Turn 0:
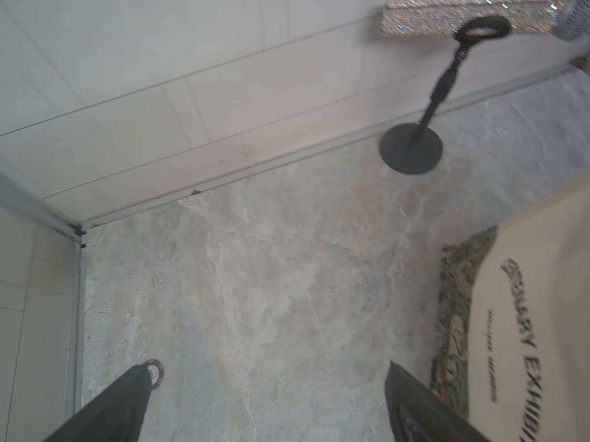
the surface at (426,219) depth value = 460 millimetres
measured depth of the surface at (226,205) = 473 millimetres
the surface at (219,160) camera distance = 491 millimetres
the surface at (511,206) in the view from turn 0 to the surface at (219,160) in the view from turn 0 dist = 533 millimetres
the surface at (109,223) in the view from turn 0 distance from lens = 452 millimetres
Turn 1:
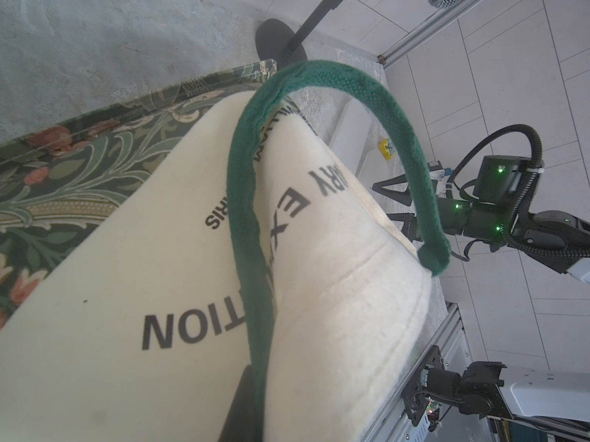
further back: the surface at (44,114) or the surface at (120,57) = The surface at (120,57)
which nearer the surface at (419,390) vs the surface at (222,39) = The surface at (222,39)
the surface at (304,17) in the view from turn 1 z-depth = 527 millimetres
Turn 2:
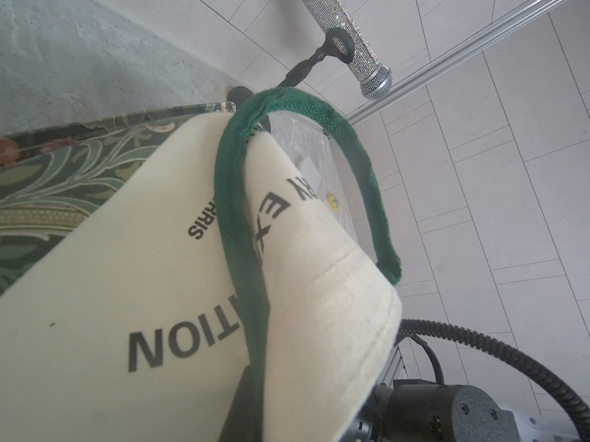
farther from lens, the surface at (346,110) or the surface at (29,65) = The surface at (346,110)
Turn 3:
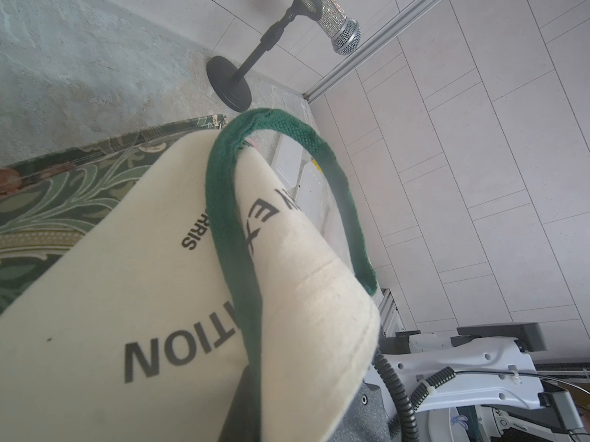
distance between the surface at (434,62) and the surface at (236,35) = 569 millimetres
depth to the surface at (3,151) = 204 millimetres
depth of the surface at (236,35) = 544 millimetres
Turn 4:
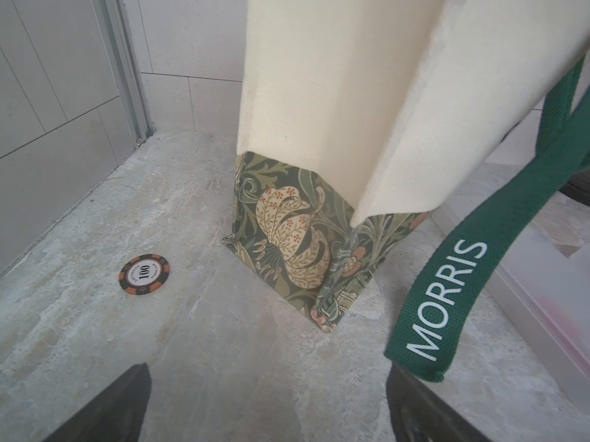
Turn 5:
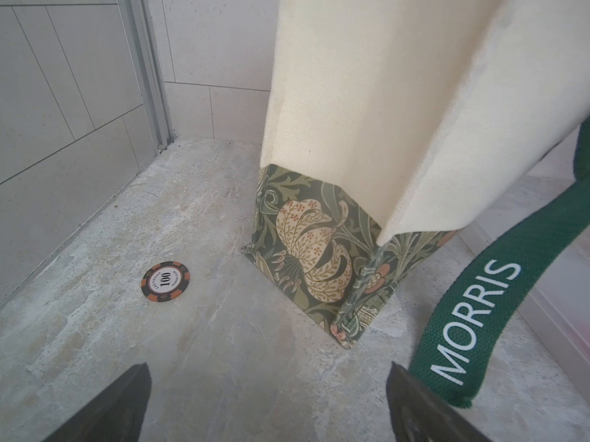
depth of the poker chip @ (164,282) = 196 millimetres
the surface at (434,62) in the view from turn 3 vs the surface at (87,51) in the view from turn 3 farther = The surface at (434,62) in the view from turn 3
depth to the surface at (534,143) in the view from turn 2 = 686 millimetres
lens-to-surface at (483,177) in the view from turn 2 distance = 747 millimetres
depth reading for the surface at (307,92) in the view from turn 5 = 146 millimetres
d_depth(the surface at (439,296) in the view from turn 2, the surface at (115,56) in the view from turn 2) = 528 millimetres
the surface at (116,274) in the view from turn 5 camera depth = 199 millimetres
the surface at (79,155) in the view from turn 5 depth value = 291 millimetres
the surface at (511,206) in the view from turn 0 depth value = 474 millimetres
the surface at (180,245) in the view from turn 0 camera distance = 434 millimetres
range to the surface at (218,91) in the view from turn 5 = 420 millimetres
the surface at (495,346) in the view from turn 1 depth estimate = 817 millimetres
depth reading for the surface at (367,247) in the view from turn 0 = 436 millimetres
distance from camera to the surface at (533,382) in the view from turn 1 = 465 millimetres
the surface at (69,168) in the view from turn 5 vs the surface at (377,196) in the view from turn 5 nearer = The surface at (377,196) in the view from turn 5
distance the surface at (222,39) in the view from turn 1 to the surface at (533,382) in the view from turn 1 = 742 millimetres
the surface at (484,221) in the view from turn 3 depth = 798 millimetres
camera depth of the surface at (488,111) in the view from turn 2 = 728 millimetres
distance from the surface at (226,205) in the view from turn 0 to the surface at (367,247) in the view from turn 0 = 268 millimetres
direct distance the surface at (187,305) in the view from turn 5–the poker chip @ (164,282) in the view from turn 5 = 30 millimetres
